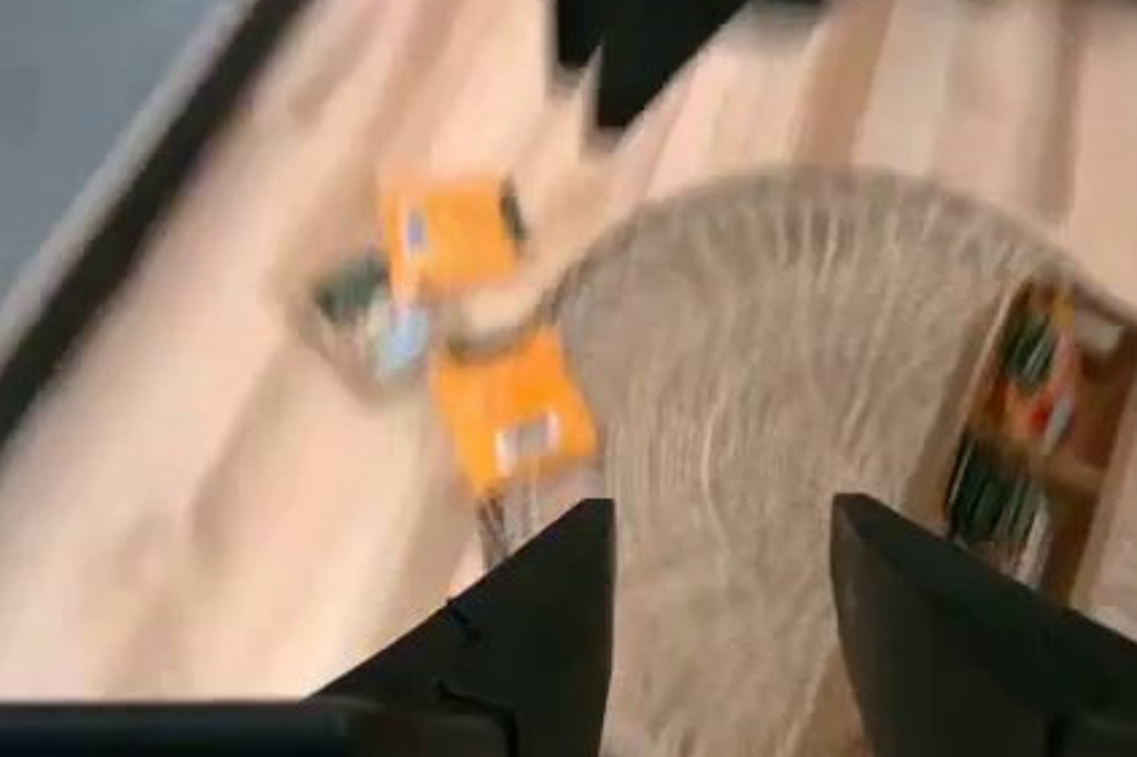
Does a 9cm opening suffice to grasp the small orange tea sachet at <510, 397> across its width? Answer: Yep
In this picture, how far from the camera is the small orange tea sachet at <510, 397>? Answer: 44.6cm
